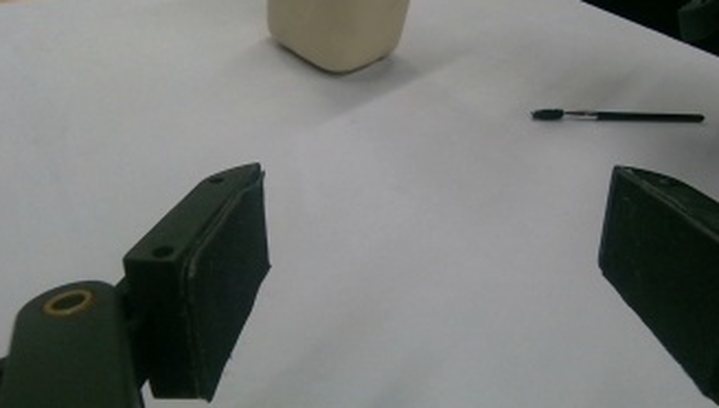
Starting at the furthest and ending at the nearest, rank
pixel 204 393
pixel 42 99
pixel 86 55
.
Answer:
pixel 86 55
pixel 42 99
pixel 204 393

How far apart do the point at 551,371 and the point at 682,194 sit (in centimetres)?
13.7

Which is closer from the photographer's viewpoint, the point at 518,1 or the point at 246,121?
the point at 246,121

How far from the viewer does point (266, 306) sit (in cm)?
19.9

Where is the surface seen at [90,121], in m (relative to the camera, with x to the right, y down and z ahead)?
(-0.144, -0.044, 0.261)

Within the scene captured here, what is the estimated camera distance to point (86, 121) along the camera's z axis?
10.28 inches

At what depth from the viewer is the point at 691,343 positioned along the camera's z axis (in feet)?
0.248

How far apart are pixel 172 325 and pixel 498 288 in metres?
0.182

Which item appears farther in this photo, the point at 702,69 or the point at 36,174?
the point at 702,69

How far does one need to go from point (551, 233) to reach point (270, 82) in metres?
0.201

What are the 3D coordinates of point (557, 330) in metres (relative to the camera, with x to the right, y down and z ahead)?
(0.090, 0.057, 0.213)

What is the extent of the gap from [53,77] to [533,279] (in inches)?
11.46

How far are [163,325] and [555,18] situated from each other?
0.518 meters

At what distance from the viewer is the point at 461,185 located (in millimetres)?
274

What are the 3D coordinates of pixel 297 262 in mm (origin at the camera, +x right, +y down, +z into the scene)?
(-28, 26, 218)

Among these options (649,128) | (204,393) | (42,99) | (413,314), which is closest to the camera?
(204,393)

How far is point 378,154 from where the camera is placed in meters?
0.282

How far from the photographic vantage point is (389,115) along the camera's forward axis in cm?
31.3

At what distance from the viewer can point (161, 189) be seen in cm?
23.5

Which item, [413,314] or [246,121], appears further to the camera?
[246,121]

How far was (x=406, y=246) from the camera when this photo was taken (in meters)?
0.234

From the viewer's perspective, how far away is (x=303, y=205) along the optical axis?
24.3 centimetres

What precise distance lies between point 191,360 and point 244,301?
19 mm
